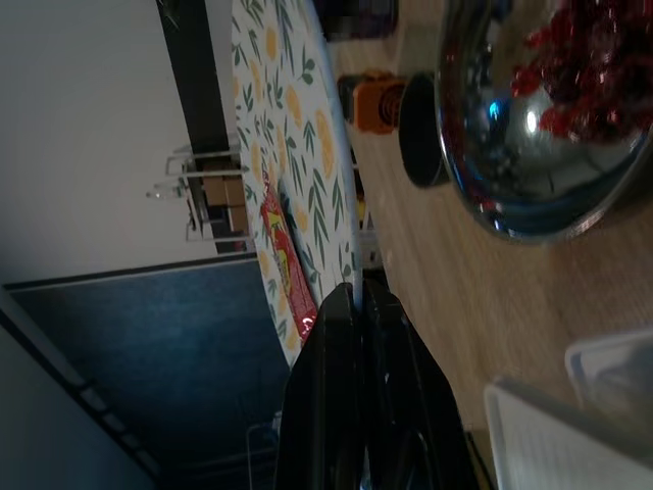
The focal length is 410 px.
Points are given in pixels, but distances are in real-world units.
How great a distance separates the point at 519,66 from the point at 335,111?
0.191m

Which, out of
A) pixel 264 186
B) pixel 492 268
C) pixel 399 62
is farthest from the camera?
pixel 399 62

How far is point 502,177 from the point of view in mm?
253

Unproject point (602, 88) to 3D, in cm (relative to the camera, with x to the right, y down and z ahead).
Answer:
(12.7, -7.2, 18.7)

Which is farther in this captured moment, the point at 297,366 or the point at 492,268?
the point at 492,268

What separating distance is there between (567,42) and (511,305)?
0.202 m

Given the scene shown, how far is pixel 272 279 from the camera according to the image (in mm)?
210

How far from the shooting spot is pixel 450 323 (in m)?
0.445

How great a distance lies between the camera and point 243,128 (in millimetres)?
220

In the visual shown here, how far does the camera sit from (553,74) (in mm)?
207

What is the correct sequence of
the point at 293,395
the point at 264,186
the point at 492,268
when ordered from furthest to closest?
the point at 492,268 → the point at 264,186 → the point at 293,395

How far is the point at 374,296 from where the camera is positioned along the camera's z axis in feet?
0.292

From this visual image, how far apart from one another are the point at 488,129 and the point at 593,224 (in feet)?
0.352

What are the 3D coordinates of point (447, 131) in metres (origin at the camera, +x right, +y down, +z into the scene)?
(0.077, -0.074, 0.267)

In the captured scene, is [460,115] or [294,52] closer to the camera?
[294,52]

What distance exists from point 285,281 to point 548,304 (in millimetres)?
200

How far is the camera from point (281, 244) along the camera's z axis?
0.191 m

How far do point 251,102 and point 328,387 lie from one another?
161 millimetres

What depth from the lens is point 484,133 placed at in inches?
10.27

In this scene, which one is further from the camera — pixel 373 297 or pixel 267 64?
pixel 267 64

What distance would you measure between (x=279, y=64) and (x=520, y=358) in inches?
11.47

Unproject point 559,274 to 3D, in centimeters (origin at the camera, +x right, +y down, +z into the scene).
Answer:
(15.4, 2.1, 27.1)

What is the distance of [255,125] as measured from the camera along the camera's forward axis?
0.196 metres
